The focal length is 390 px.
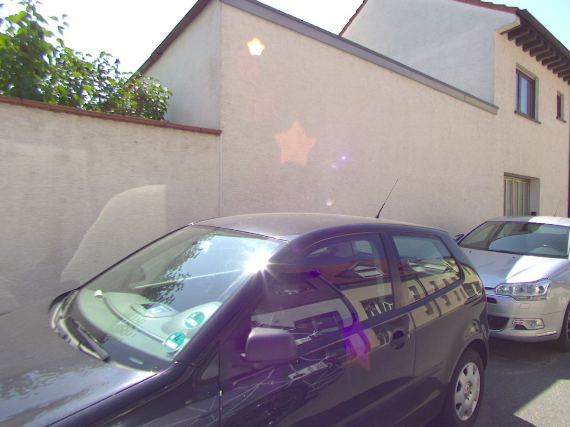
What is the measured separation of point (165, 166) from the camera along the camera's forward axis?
4138mm

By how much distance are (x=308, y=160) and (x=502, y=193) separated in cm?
648

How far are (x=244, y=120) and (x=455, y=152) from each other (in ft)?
16.8

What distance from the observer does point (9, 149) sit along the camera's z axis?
328cm

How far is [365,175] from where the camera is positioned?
618 centimetres

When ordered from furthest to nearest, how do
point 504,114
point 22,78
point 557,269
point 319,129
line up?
point 504,114 → point 319,129 → point 557,269 → point 22,78

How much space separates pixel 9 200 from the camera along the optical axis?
326 cm

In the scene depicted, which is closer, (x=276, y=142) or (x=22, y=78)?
(x=22, y=78)

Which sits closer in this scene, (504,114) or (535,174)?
(504,114)

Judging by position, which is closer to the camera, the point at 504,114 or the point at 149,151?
the point at 149,151

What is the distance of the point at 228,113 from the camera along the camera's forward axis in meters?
4.59

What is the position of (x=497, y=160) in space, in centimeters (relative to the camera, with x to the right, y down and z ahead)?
(516, -125, 927)

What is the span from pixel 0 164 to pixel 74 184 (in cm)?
55

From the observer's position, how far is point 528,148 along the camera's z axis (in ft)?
34.7

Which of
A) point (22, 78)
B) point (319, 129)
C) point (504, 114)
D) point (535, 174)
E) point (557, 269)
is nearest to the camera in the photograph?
point (22, 78)

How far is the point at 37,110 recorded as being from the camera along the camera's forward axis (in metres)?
3.40

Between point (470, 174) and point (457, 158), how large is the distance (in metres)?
0.69

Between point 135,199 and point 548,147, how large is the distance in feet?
40.2

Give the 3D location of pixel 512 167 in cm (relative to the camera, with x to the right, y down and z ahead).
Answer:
(588, -113, 983)

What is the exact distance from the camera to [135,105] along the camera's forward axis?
4.45 m

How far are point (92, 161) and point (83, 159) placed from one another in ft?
0.26

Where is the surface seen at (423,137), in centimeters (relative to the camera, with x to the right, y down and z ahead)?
(257, -135, 712)

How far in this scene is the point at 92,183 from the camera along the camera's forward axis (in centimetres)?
366
